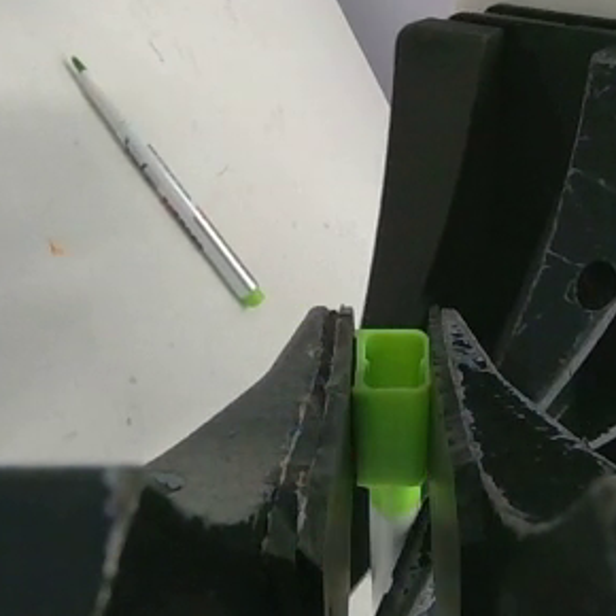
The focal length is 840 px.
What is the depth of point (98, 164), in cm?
34.4
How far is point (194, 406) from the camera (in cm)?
33.0
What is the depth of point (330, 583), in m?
0.083
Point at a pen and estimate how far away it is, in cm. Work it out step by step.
Position in the image: (145, 156)
Edges: (70, 58), (258, 305)
Span in the image = sqrt((258 - 70)^2 + (305 - 58)^2) = 310 px
True span ≈ 13.6 cm
Distance from the camera = focal length * true span / span in the image = 840 * 13.6 / 310 = 36.9 cm
